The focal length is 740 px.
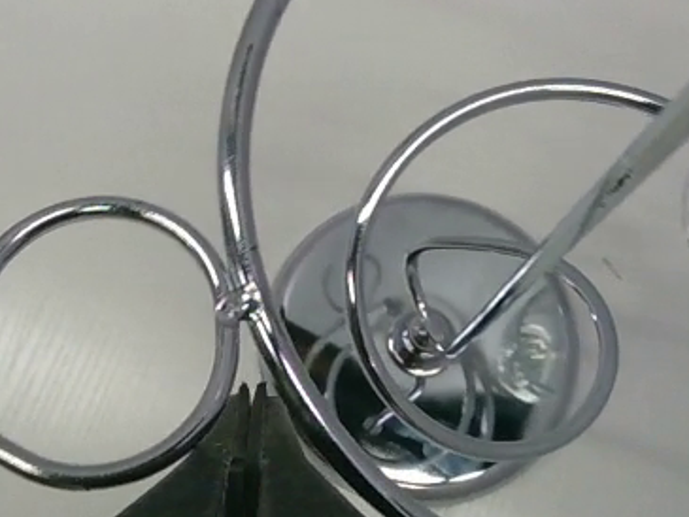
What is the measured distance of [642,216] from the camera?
0.38 meters

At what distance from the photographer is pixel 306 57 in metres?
0.40

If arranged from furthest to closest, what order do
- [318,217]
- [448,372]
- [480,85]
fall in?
[480,85], [318,217], [448,372]

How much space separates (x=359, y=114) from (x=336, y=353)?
130mm

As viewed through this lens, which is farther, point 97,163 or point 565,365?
point 97,163

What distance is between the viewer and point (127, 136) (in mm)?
384

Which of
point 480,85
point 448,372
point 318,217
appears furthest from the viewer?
point 480,85

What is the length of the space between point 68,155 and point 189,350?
12.2 cm

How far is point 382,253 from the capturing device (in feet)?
1.17

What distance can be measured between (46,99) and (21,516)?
0.21 m

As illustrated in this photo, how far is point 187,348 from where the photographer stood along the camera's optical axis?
35.1 cm

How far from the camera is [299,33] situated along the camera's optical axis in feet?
1.33

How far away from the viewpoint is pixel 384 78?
0.40m

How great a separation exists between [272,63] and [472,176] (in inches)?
4.77

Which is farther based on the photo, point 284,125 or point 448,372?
point 284,125

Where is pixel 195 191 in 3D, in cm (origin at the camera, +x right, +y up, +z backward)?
(-7.6, 3.4, -37.6)

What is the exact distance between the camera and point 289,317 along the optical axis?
345 millimetres

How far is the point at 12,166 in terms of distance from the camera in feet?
1.23

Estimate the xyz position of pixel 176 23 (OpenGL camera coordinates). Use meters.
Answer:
(-0.091, 0.127, -0.405)

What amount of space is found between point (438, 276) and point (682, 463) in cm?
14.2

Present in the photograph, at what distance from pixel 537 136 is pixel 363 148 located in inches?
3.53

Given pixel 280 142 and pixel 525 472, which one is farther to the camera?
pixel 280 142

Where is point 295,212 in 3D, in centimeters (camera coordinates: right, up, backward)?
(-2.5, 2.3, -37.5)
